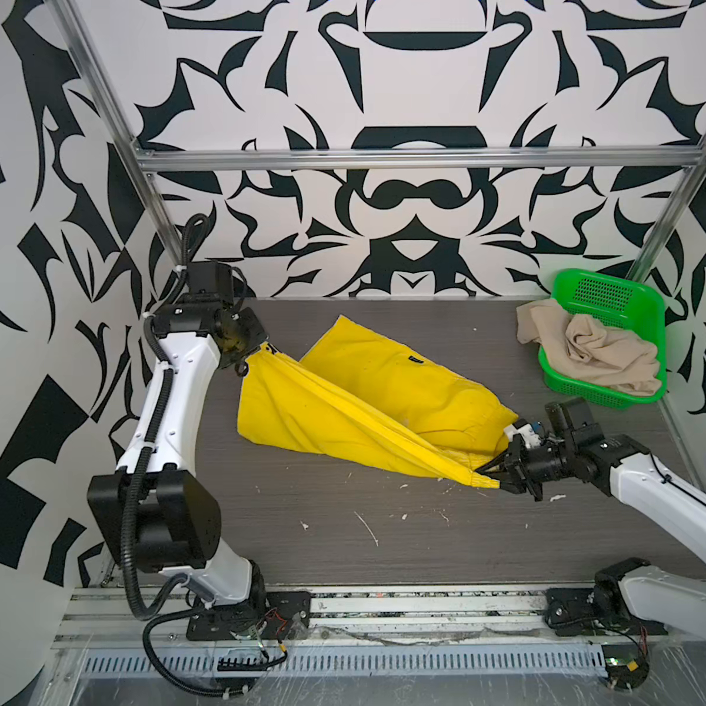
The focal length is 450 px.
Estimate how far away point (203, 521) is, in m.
0.469
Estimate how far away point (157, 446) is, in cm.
45.4
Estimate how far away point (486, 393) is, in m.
1.002
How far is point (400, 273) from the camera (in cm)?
124.2
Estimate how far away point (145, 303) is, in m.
1.024
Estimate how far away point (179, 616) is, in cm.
62.1
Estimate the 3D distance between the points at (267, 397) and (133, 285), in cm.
40.5
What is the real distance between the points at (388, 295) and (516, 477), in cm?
70.3
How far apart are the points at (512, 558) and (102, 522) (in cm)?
66.9
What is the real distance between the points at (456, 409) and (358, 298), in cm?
46.7
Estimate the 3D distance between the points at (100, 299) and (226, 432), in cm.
35.7
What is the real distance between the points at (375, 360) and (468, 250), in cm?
37.9
